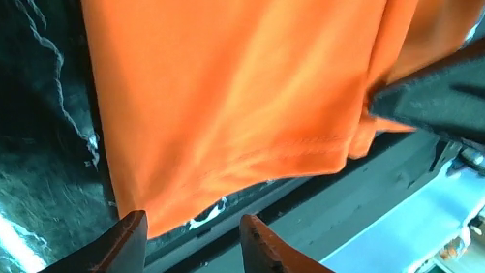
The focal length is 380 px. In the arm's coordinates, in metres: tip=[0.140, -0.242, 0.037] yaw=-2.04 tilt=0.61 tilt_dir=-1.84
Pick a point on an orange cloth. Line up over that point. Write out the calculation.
Orange cloth: pixel (242, 51)
Going straight down, the gripper lands at: (171, 196)
Offset right in the picture ≈ 0.033 m
Offset up in the picture ≈ 0.055 m
Picture right, in the arm's axes = (cos(yaw), sin(yaw)) = (cos(-2.04), sin(-2.04)) = (-0.452, -0.892)
Picture up, in the arm's axes = (-sin(yaw), cos(yaw)) = (0.892, -0.452)
Move = offset right × picture right + offset up × picture up = 0.033 × (-0.452, -0.892) + 0.055 × (0.892, -0.452) = (0.034, -0.054) m
New position = tip + move = (0.140, -0.242) + (0.034, -0.054) = (0.174, -0.296) m
Distance to move = √(0.034² + (-0.054)²) = 0.064 m
Lined up to begin with (within 0.02 m)? 0.064 ≥ 0.02, so no
